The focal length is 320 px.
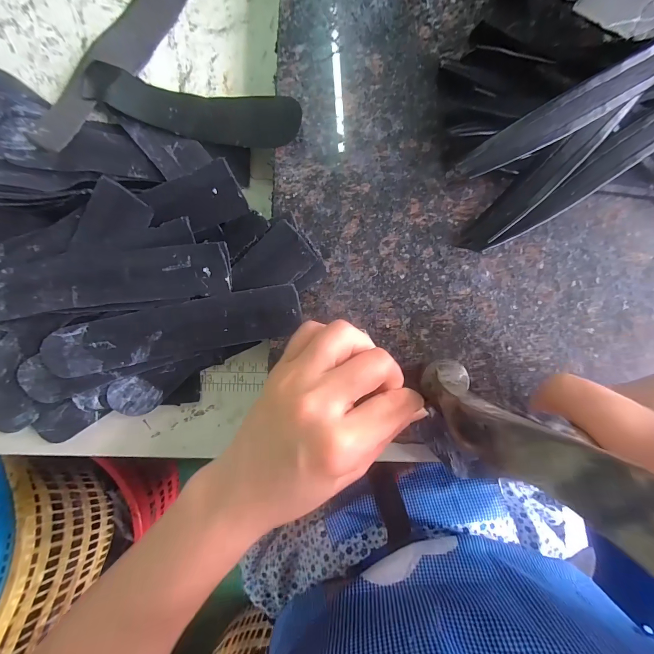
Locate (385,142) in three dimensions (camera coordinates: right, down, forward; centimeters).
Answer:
(4.1, -12.9, 22.3)

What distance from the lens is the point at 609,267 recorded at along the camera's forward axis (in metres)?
0.218

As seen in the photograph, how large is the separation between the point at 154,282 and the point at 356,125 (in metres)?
0.176

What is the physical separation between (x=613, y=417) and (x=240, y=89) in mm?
314

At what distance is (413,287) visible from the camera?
22.3 cm

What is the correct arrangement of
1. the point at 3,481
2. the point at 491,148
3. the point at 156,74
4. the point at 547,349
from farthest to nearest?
the point at 3,481 → the point at 156,74 → the point at 547,349 → the point at 491,148

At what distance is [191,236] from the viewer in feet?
0.697

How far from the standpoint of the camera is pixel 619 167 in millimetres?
199

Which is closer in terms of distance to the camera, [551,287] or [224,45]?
[551,287]

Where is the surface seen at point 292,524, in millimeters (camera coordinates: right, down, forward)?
(-38, 216, 349)

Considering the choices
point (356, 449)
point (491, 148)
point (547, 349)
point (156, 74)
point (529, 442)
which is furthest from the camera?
point (156, 74)

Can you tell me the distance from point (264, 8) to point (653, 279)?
1.131ft

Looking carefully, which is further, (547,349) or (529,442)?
(547,349)

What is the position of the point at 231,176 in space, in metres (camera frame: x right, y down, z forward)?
(-0.058, -0.091, 0.194)

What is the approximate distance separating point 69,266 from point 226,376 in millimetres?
133

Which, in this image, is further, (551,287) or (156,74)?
(156,74)

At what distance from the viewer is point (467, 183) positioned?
22.1 cm

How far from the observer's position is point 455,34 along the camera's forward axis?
0.221 m

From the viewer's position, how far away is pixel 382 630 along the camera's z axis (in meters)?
0.226

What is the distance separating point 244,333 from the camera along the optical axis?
8.80 inches

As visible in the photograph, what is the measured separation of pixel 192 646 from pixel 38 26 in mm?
1343

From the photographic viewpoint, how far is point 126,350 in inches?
8.92

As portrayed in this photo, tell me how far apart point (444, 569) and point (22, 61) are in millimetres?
522
